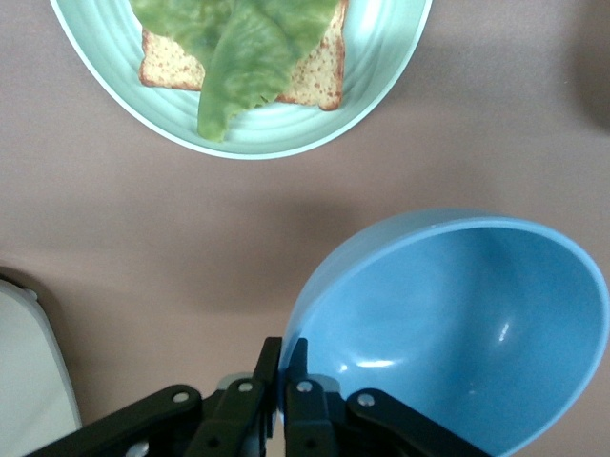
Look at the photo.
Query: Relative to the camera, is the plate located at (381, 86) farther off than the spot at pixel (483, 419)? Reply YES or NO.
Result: YES
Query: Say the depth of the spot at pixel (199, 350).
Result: around 32.9 cm
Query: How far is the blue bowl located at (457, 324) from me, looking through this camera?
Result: around 19.4 cm
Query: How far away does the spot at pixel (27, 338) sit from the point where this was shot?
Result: around 27.0 cm
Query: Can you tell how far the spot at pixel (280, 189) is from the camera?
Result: around 26.5 cm
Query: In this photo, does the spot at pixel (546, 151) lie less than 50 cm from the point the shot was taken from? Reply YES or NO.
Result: YES
